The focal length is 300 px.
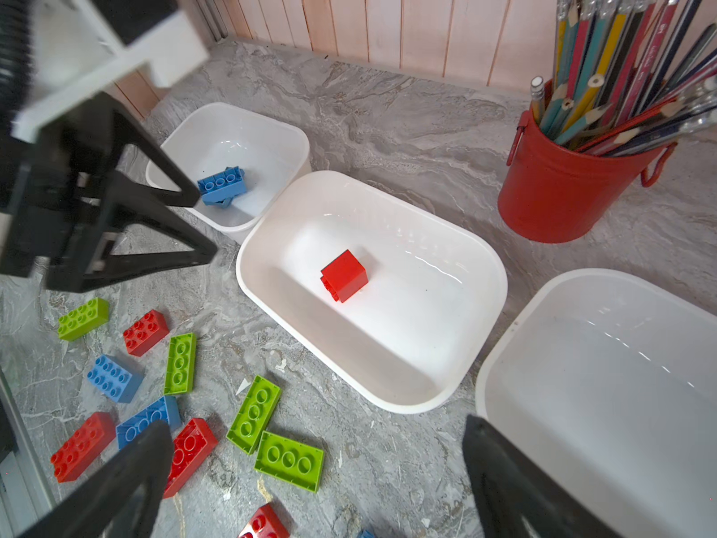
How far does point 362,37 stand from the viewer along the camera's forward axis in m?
0.52

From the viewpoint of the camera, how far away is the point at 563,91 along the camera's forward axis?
210 mm

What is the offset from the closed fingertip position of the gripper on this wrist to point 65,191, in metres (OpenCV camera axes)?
(-0.124, -0.083, 0.028)

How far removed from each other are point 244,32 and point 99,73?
0.70 meters

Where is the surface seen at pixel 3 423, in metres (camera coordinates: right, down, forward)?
(-0.461, 0.189, 0.335)

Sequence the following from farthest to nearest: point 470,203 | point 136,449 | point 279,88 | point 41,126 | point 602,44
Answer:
point 279,88 → point 470,203 → point 602,44 → point 41,126 → point 136,449

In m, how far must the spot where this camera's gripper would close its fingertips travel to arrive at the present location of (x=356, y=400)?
0.22

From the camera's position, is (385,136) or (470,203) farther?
(385,136)

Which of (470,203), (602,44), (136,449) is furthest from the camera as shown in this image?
(470,203)

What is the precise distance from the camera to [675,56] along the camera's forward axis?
234 millimetres

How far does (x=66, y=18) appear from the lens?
3.96 inches

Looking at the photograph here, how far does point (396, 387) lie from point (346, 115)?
0.39 meters

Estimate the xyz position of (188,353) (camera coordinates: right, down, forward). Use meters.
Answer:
(-0.204, 0.094, 0.337)

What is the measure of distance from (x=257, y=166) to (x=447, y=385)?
1.306 feet

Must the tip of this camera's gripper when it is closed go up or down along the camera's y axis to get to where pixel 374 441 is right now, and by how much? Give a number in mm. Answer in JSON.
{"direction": "down", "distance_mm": 101}

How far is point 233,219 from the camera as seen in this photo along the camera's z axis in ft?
1.40

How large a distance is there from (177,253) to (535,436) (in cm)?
30.8

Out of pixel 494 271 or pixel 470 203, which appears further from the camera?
pixel 470 203

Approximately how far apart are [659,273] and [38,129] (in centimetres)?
45.9

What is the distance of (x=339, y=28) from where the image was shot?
524 millimetres

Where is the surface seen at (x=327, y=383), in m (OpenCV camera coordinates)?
(-0.035, 0.111, 0.315)

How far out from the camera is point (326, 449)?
11.44 inches

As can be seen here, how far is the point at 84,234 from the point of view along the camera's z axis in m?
0.13

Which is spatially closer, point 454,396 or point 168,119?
point 454,396

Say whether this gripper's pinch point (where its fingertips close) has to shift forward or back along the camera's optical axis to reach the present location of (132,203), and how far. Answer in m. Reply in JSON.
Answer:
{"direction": "forward", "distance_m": 0.039}

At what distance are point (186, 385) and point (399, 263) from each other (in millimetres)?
277

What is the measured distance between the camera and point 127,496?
0.07 m
